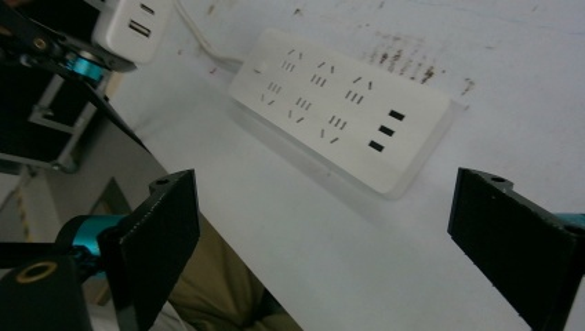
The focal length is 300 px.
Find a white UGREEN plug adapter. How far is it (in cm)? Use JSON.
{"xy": [130, 24], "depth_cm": 17.9}
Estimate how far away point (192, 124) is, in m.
0.396
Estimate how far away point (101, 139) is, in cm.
190.5
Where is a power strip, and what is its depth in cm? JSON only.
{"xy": [370, 119], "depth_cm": 23.6}
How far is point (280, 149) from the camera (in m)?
0.310
